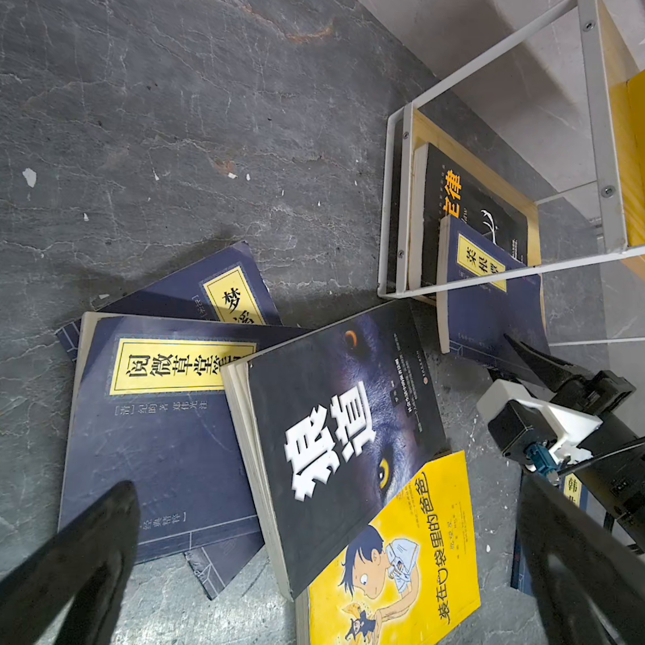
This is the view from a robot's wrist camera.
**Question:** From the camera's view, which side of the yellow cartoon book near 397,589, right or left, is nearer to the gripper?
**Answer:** left

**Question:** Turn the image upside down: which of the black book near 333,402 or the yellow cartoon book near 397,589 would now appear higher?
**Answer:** the yellow cartoon book

